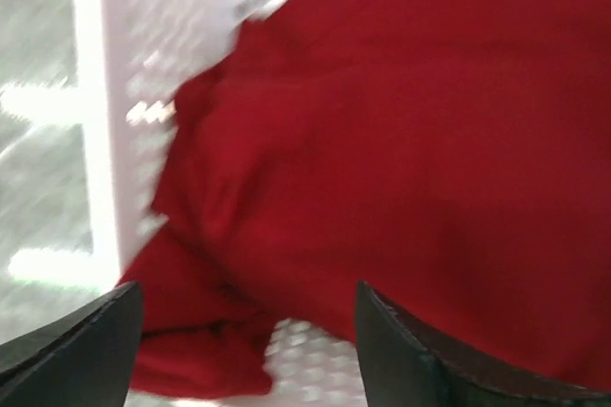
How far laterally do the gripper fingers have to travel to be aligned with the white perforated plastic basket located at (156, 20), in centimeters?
4.0 to the left
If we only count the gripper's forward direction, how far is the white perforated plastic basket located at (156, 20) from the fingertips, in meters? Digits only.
0.107
